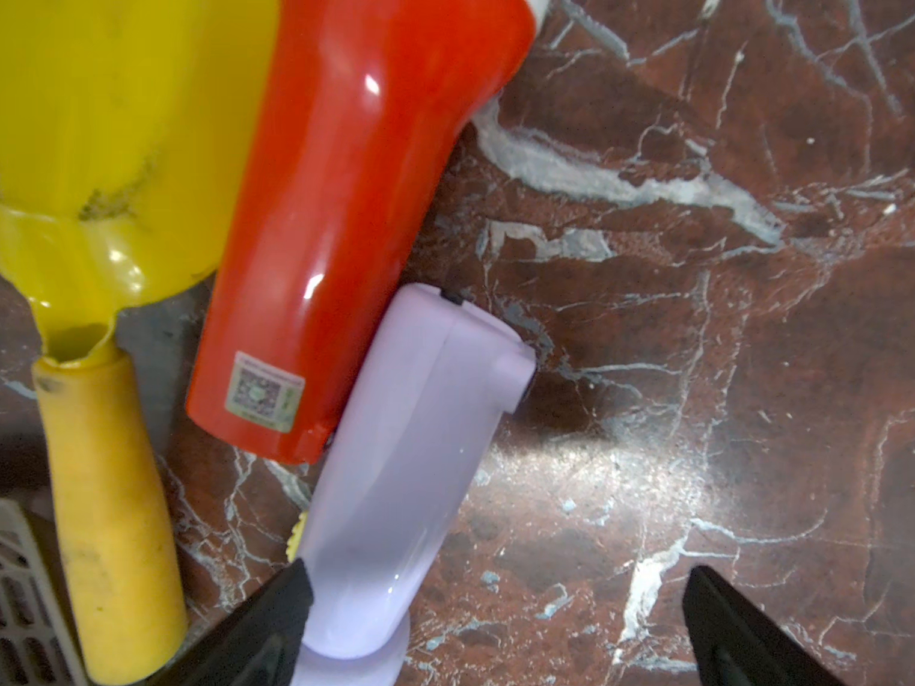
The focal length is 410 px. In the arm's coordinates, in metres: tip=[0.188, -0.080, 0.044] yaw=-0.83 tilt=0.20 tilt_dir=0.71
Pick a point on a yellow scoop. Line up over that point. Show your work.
Yellow scoop: at (110, 101)
Going straight down, the gripper lands at: (494, 490)
Gap right in the picture ≈ -0.078 m
Gap up in the picture ≈ 0.100 m
Picture right, in the arm's axes = (cos(yaw), sin(yaw)) = (cos(-0.83), sin(-0.83)) = (0.675, -0.738)
Picture up, in the arm's axes = (-sin(yaw), cos(yaw)) = (0.738, 0.675)
Move = gap right × picture right + gap up × picture up = -0.078 × (0.675, -0.738) + 0.100 × (0.738, 0.675) = (0.021, 0.125) m
Goal = tip + move = (0.188, -0.080) + (0.021, 0.125) = (0.209, 0.045) m
Length of the move = √(0.021² + 0.125²) = 0.127 m
Lined up already (within 0.02 m)? 0.127 ≥ 0.02, so no
